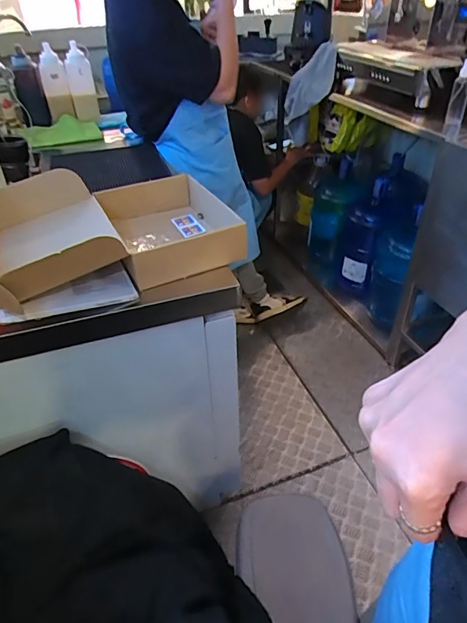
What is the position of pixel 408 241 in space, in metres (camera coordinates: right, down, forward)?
(0.653, -0.263, 1.640)

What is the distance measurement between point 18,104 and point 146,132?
41.0 cm

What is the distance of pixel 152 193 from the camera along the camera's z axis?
89.5cm

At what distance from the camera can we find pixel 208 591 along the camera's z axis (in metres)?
0.69

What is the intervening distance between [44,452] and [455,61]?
1.50 meters

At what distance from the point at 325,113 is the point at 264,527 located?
2.02 metres

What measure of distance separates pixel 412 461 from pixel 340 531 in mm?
1114

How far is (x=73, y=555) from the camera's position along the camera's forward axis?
2.240 feet

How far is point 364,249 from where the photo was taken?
1776 millimetres

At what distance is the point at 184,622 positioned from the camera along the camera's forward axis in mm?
560

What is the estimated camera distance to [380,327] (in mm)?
1798

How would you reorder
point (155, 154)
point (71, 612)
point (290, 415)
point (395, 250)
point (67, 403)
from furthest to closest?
point (395, 250) → point (290, 415) → point (155, 154) → point (67, 403) → point (71, 612)

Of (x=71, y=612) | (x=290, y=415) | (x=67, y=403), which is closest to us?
(x=71, y=612)

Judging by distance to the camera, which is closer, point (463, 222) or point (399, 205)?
point (463, 222)

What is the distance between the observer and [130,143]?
1.38 meters

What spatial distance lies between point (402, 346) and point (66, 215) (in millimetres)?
1288

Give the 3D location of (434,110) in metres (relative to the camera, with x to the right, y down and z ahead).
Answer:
(0.612, -0.612, 1.335)

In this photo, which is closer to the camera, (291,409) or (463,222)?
(463,222)

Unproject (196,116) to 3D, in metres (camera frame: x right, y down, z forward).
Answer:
(-0.104, -0.546, 1.228)

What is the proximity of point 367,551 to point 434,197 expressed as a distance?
38.81 inches

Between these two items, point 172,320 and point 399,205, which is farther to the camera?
point 399,205

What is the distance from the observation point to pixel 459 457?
21.8 cm

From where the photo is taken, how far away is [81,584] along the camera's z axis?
0.66m
